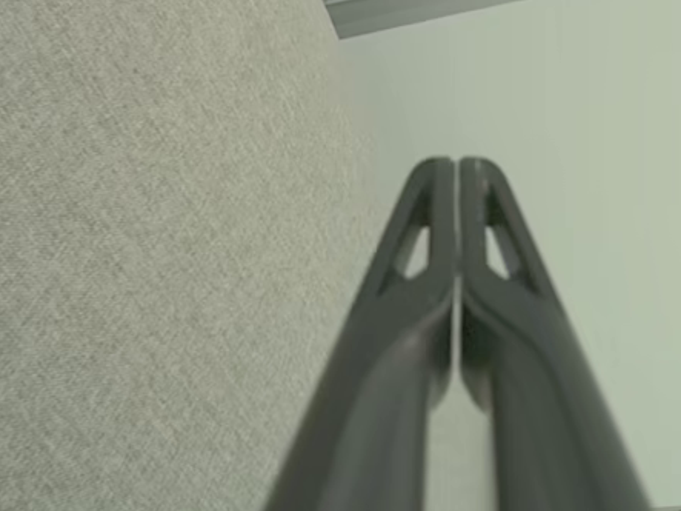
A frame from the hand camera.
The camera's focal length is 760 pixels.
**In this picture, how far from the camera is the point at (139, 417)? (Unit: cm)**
Approximately 24.1 centimeters.

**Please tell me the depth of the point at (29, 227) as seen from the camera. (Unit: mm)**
I'd estimate 209 millimeters.

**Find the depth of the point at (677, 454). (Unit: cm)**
It's 115.6 centimeters away.

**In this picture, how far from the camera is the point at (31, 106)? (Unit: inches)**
About 8.3 inches from the camera.

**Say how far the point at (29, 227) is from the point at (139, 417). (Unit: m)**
approx 0.068 meters

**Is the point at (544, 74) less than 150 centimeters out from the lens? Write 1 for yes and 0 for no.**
1

